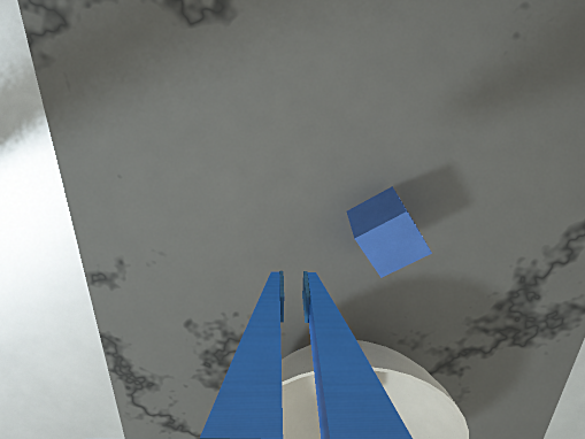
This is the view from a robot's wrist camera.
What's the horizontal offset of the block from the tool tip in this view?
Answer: 64 mm to the right.
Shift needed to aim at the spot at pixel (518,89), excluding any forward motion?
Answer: 146 mm to the right, 74 mm up.
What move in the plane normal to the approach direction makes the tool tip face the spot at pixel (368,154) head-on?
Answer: 56 mm to the right, 29 mm up.
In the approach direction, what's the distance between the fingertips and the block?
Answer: 70 mm.
